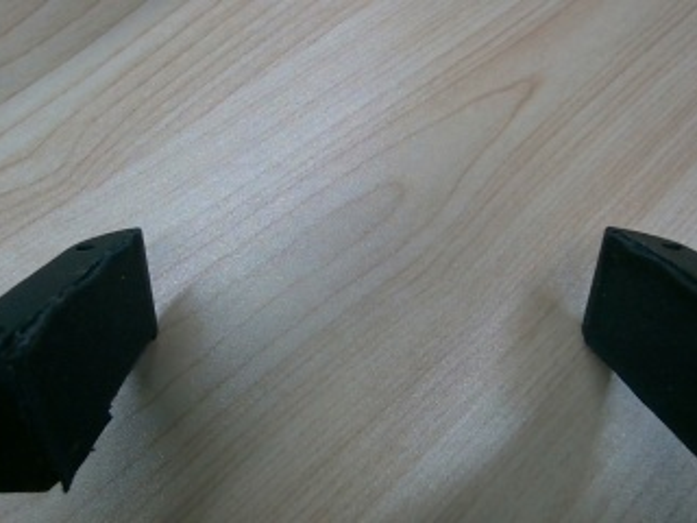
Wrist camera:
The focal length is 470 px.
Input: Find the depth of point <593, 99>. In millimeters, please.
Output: Close to 126 mm.
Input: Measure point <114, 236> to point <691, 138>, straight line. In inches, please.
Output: Approximately 5.4 in.
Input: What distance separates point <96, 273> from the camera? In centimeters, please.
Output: Point <96, 273> sits about 7.2 cm away.
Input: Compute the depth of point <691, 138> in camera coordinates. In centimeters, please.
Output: That's 12.2 cm.
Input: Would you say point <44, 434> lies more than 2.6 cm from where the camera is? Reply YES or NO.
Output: YES.
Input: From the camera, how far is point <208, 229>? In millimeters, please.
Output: Point <208, 229> sits about 108 mm away.
